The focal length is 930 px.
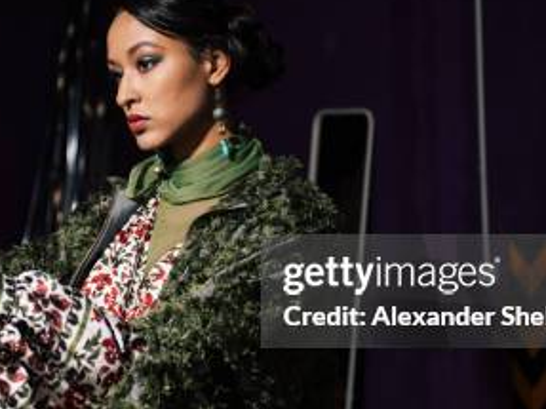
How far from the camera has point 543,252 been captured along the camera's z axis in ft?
11.4

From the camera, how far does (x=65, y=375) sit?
102 centimetres

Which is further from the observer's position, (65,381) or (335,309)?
(335,309)

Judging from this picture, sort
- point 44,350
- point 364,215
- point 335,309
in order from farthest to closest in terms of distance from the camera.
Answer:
1. point 364,215
2. point 335,309
3. point 44,350

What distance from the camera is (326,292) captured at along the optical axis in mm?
1405

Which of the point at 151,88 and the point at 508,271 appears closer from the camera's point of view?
the point at 151,88

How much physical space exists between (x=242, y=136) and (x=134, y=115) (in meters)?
0.18

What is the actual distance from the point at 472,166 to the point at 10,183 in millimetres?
2829

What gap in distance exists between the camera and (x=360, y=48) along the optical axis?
11.9 ft

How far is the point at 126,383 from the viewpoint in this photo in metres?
1.06

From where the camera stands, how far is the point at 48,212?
15.1ft

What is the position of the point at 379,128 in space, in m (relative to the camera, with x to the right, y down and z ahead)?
(0.40, -0.29, 3.59)

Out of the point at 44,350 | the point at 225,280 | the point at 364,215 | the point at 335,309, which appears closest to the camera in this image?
the point at 44,350

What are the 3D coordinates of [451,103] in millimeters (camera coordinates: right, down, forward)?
(640, -366, 3450)

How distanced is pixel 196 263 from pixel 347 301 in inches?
23.9

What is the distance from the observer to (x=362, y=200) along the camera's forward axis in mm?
3326

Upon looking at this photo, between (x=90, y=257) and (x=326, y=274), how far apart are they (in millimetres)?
351

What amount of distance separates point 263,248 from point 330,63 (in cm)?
261

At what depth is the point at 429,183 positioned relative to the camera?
3.50m

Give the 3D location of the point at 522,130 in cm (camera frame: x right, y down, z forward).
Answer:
(90, -27, 351)

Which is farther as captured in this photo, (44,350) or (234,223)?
(234,223)

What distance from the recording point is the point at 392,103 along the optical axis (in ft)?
11.6

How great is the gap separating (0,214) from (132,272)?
4104 millimetres
